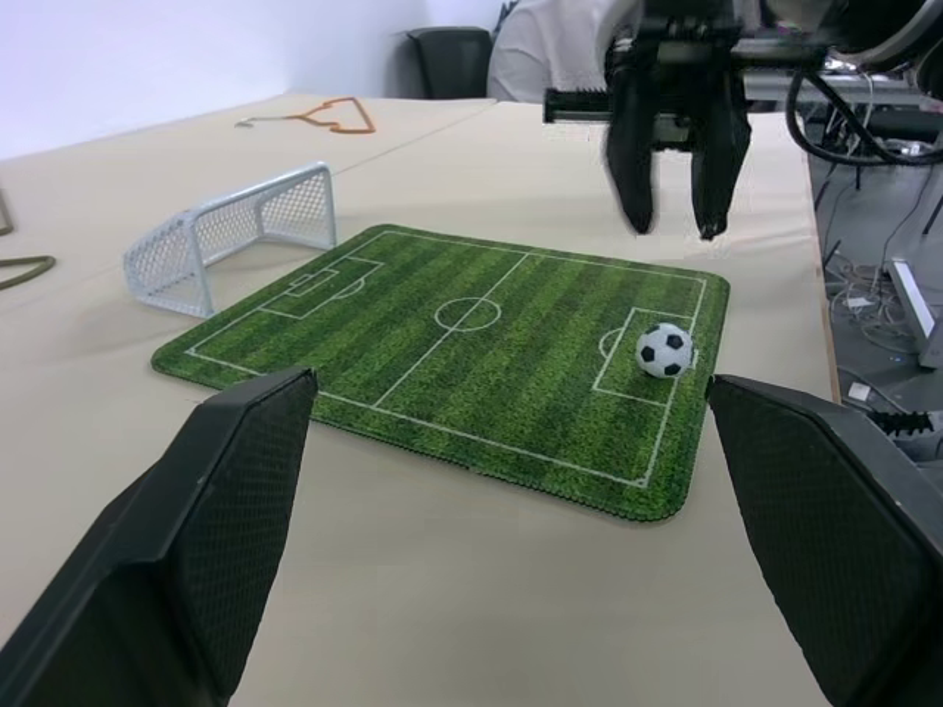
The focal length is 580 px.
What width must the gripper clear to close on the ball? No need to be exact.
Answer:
Roughly 2 cm.
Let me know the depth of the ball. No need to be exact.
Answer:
Roughly 23 cm.
